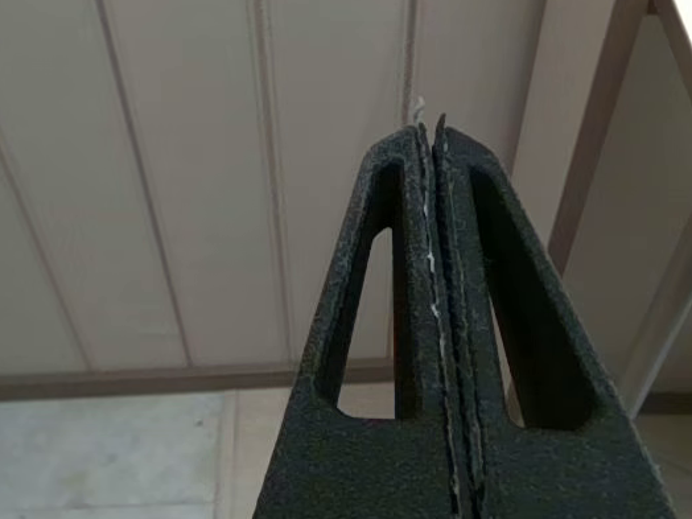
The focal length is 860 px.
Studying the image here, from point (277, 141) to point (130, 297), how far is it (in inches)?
13.33

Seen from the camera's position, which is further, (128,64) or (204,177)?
(204,177)

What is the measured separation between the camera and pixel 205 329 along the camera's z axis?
109.9 centimetres

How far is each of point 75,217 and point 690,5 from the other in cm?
69.0

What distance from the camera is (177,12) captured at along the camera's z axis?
0.693 meters

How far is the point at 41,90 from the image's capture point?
765mm

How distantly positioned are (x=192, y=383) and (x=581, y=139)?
28.41 inches

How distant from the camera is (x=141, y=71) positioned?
0.748 metres

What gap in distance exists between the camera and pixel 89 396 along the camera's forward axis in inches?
45.72

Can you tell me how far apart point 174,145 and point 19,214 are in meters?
0.212

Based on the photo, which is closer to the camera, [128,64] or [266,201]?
[128,64]

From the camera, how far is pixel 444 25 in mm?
698

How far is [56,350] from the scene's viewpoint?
1.146 m

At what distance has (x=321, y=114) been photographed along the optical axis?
0.787m

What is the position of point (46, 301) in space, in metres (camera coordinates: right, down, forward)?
(-0.364, 0.051, 1.051)

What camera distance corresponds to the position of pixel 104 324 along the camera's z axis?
1.090 m

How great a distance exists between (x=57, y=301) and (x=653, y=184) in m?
0.699

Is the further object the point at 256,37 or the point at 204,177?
the point at 204,177

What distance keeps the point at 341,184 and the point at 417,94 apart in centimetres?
14.3

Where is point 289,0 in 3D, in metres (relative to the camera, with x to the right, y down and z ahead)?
(-0.045, -0.210, 0.681)

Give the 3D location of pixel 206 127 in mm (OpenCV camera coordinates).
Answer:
(-131, -125, 803)
